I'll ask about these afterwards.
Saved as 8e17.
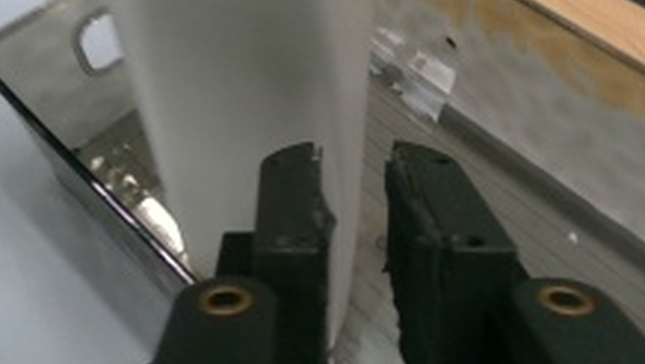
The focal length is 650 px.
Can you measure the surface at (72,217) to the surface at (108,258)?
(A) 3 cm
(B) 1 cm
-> A
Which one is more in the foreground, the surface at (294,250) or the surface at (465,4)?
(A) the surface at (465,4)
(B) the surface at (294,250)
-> B
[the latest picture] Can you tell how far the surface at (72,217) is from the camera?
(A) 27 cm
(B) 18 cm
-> A
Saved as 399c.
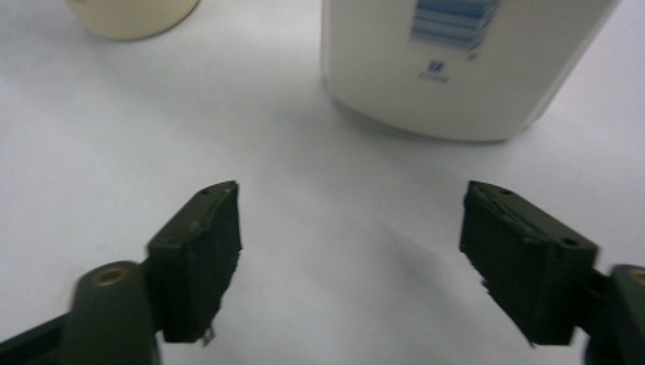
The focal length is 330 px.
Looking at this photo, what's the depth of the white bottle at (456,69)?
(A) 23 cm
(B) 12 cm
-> B
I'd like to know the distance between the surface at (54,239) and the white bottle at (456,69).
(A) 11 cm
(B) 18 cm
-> B
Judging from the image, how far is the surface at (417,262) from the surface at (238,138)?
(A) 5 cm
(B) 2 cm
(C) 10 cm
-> C
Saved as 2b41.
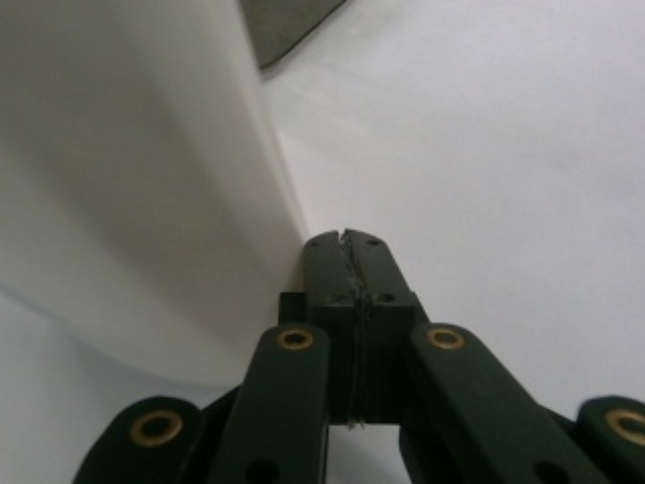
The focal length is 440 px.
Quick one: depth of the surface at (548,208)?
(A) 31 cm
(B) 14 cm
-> B
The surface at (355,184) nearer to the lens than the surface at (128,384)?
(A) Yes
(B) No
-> B
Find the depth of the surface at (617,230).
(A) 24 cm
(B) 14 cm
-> B
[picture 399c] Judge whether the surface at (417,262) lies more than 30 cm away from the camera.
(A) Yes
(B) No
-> B
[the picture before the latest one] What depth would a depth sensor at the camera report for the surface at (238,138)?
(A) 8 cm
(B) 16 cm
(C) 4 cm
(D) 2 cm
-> B
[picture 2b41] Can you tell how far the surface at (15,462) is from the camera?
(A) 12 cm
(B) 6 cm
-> A
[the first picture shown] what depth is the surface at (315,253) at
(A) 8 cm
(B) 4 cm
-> A
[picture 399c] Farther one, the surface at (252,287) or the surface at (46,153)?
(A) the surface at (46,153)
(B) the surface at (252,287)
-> A
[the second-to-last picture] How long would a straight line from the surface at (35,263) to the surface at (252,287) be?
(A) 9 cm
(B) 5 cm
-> A
